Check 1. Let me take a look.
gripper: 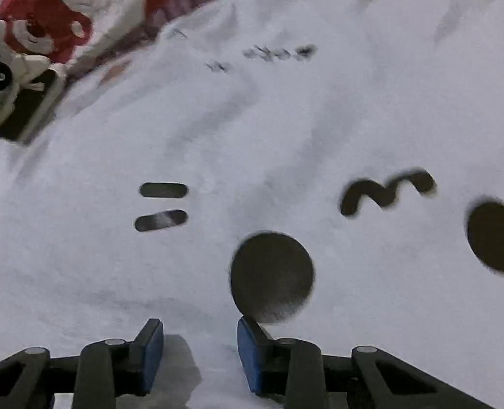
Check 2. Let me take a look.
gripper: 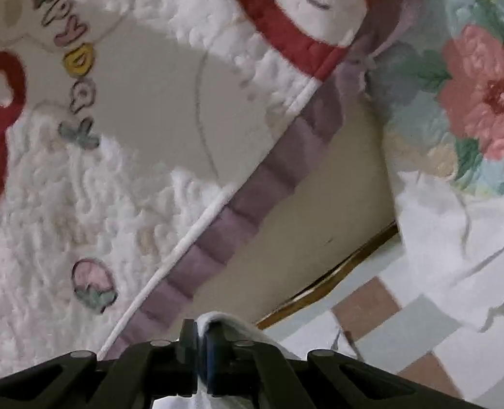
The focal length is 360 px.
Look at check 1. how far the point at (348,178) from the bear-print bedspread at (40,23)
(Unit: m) 0.707
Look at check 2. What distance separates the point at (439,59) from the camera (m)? 0.320
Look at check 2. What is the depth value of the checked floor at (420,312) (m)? 0.326
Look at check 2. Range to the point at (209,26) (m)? 0.306
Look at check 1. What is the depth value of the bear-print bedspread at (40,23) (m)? 0.587
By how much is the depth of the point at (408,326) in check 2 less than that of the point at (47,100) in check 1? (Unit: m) 0.289
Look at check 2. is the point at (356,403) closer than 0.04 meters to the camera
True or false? False.
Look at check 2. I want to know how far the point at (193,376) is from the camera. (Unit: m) 0.083
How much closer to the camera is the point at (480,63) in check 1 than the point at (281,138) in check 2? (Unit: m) 0.099
